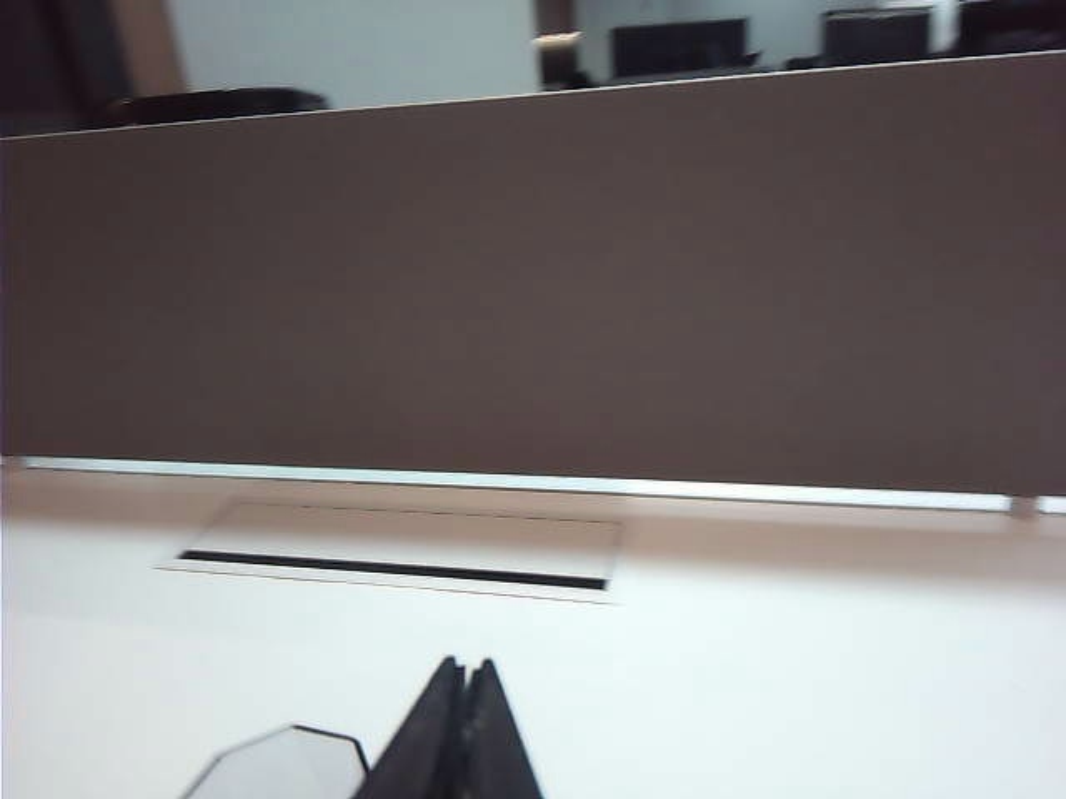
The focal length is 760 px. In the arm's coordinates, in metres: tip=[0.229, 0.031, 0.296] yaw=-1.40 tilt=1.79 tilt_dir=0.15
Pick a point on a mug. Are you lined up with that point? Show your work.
Mug: pixel (275, 764)
Spot straight below the gripper: below the image
Error right in the image ≈ -0.119 m
Error up in the image ≈ 0.180 m
Image right, in the arm's axes = (cos(yaw), sin(yaw)) = (cos(-1.40), sin(-1.40)) = (0.170, -0.985)
Image up, in the arm's axes = (-sin(yaw), cos(yaw)) = (0.985, 0.170)
Move = error right · image right + error up · image up = -0.119 · (0.170, -0.985) + 0.180 · (0.985, 0.170) = (0.157, 0.148) m
New position = tip + move = (0.229, 0.031) + (0.157, 0.148) = (0.386, 0.179) m
Distance to move = √(0.157² + 0.148²) = 0.216 m
Lined up (within 0.02 m)? 0.216 ≥ 0.02, so no
